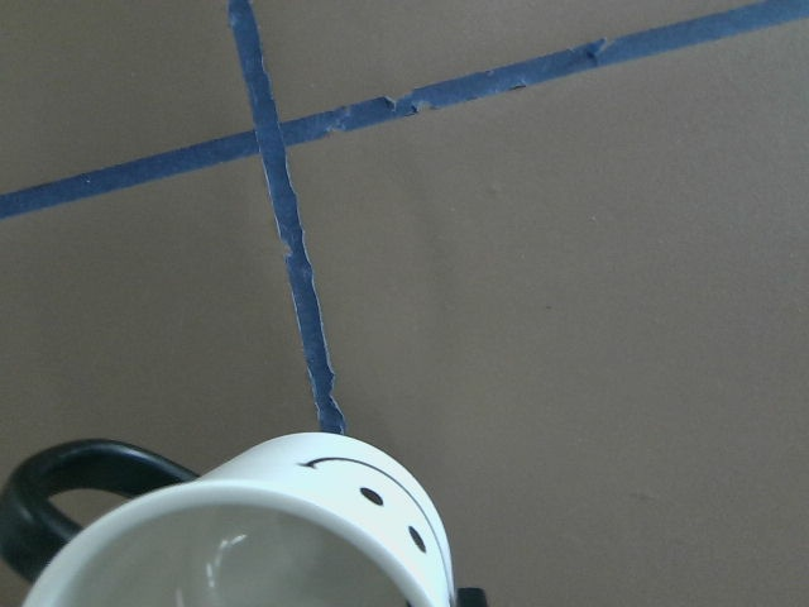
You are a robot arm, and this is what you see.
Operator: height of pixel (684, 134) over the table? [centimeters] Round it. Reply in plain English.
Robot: It's 0 centimetres up.
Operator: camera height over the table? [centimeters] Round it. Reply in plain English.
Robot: The camera is at 22 centimetres.
